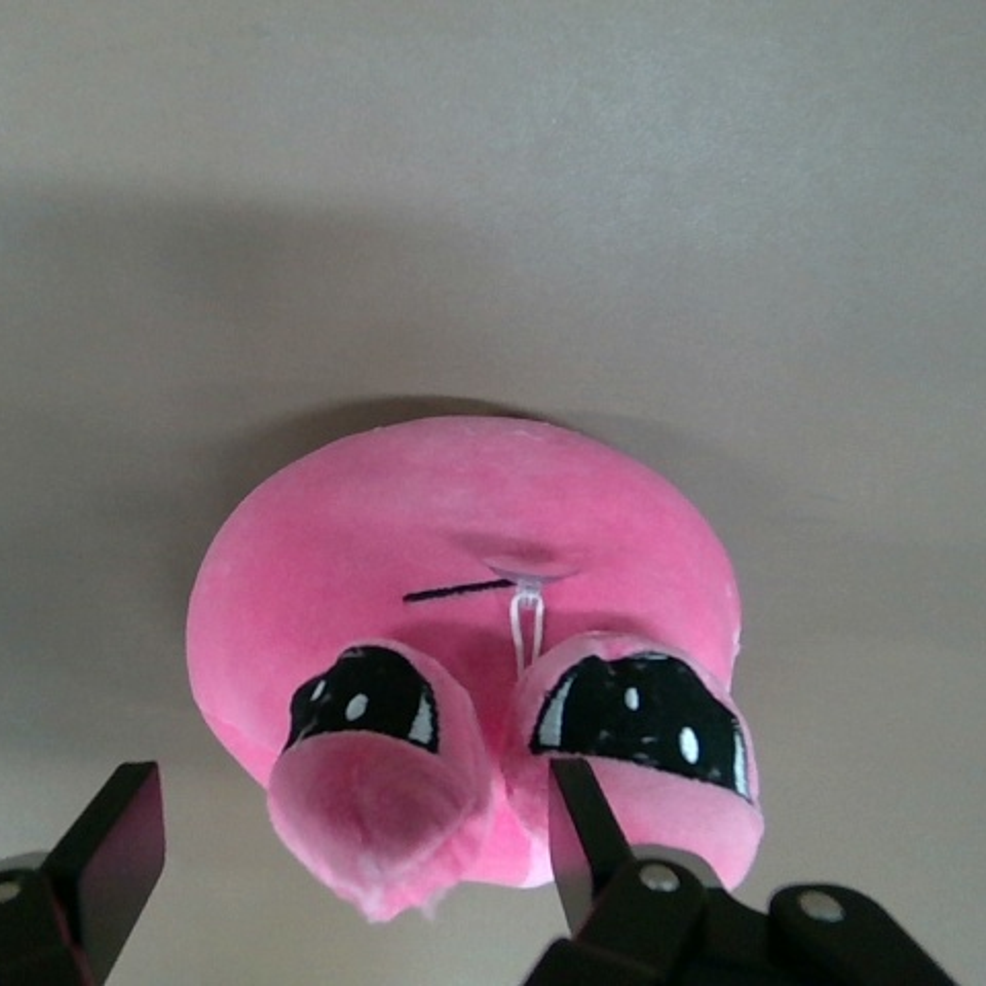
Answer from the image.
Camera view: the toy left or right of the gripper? Right
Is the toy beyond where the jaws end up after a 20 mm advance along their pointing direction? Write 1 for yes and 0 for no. 1
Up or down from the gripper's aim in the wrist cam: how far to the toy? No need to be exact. Up: 27 mm
